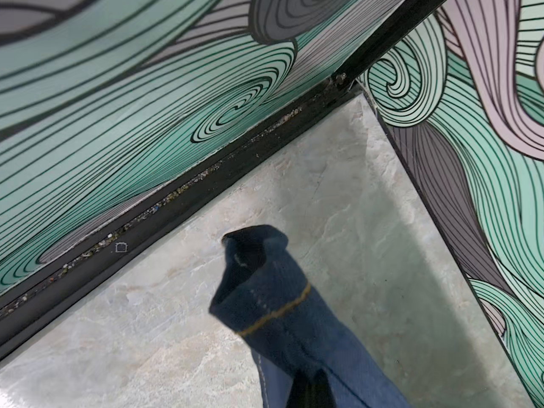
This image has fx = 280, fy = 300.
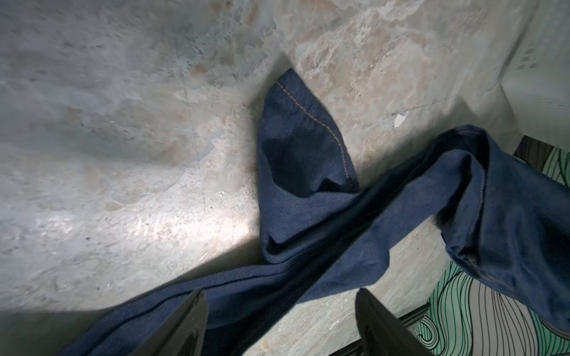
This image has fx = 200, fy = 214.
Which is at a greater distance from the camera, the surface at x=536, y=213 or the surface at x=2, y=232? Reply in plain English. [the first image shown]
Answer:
Of the surface at x=536, y=213 and the surface at x=2, y=232, the more remote from the camera is the surface at x=536, y=213.
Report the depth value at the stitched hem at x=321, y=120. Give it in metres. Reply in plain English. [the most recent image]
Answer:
The camera sees the stitched hem at x=321, y=120 at a depth of 0.167 m.
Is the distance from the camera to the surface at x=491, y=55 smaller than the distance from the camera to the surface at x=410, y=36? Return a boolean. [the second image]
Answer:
False
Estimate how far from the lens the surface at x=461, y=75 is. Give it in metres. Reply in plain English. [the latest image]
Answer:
The photo places the surface at x=461, y=75 at a depth of 0.259 m.
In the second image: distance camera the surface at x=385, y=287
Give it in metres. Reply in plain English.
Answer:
The range from the camera to the surface at x=385, y=287 is 0.402 m.
